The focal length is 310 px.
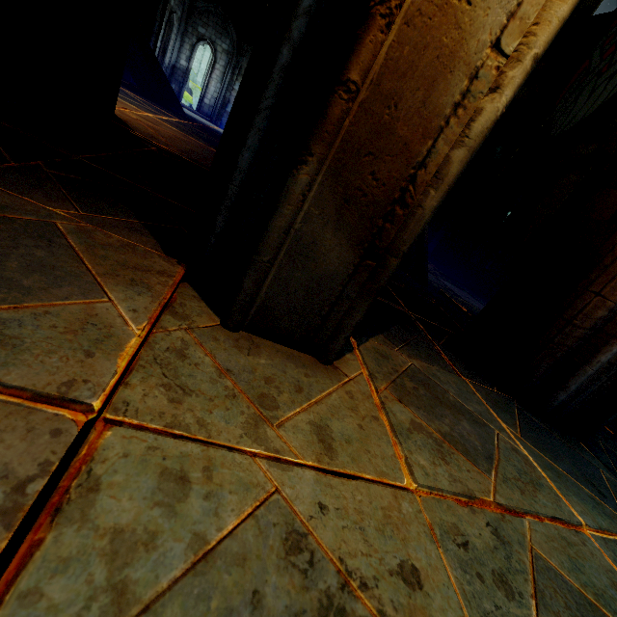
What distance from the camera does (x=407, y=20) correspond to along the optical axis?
101cm

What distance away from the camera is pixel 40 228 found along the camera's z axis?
1.37 meters

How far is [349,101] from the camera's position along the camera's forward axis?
1069 mm

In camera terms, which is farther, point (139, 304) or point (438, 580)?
point (139, 304)

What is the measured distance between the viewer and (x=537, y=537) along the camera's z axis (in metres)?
1.29

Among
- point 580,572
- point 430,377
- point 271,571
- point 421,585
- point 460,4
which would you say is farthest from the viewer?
point 430,377

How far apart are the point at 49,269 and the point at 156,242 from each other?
707mm

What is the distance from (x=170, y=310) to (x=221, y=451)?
2.32ft

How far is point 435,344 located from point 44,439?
2812 millimetres

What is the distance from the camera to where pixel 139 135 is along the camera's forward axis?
434 cm

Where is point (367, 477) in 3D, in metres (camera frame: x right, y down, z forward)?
(0.21, 0.61, 1.11)

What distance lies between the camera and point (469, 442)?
1646 mm

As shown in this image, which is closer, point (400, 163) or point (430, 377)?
point (400, 163)

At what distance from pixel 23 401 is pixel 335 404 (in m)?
1.04

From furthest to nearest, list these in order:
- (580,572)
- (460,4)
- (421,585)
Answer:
(580,572) → (460,4) → (421,585)

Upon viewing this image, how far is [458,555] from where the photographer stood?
102 centimetres

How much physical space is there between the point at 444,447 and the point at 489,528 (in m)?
0.35

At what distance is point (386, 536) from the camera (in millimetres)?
928

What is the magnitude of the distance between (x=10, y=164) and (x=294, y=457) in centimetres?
227

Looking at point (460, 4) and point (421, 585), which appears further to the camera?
point (460, 4)

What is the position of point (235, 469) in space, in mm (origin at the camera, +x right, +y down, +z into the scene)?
(-206, 454, 873)

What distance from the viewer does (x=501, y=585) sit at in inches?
39.5

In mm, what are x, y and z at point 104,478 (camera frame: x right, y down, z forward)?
(-462, 386, 699)
